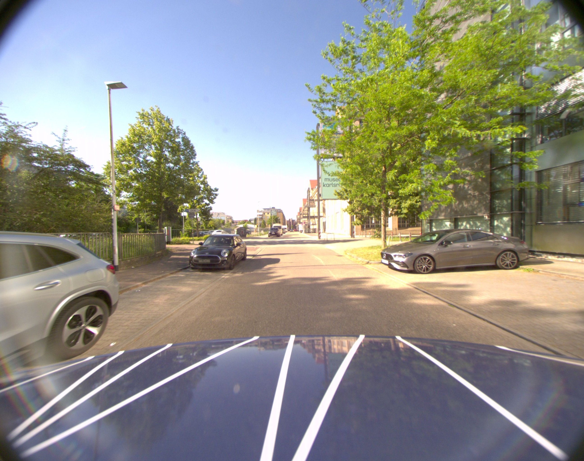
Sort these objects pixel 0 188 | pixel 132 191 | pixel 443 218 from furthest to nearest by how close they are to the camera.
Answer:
1. pixel 132 191
2. pixel 443 218
3. pixel 0 188

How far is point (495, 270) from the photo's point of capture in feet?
23.5

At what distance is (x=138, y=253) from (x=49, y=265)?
312 inches

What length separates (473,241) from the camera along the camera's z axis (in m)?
6.88

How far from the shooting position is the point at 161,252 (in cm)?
1180

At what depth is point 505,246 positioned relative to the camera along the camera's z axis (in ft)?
21.8

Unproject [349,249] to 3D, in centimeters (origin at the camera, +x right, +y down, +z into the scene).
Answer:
(415, 125, 1514)

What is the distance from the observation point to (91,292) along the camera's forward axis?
9.07ft

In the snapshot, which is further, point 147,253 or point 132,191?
point 132,191

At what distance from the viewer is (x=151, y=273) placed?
7.99 meters

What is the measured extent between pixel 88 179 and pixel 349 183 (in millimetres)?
13189

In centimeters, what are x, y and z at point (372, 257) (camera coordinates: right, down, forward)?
(414, 129, 1070)

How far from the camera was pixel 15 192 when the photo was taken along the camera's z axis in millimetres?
6789

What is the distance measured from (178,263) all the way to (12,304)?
8640 millimetres

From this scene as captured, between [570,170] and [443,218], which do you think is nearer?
[570,170]

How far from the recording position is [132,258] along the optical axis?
896 centimetres

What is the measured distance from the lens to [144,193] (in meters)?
20.2

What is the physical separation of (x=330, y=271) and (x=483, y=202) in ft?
29.3

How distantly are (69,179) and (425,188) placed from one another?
13.8m

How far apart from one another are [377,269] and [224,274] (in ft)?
20.5

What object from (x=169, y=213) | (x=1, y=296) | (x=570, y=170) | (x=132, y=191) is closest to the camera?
(x=1, y=296)

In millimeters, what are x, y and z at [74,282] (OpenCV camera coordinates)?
(-2843, 640, 2663)
